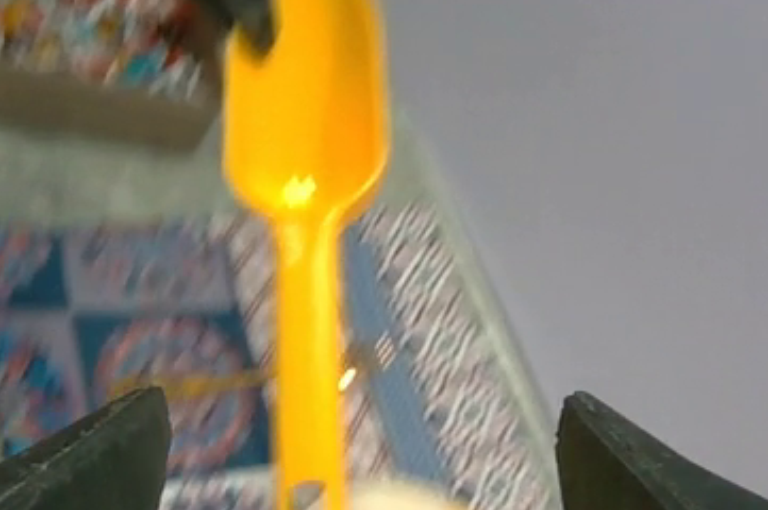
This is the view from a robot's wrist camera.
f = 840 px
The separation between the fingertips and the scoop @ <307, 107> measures 0.200 m.
